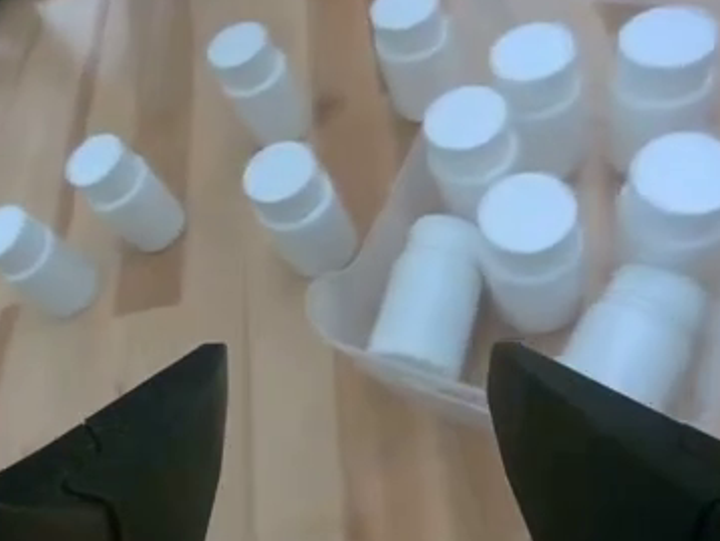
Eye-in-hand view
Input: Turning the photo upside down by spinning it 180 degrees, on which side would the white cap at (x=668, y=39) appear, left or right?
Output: left
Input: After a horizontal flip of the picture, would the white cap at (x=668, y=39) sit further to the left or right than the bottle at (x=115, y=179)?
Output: left
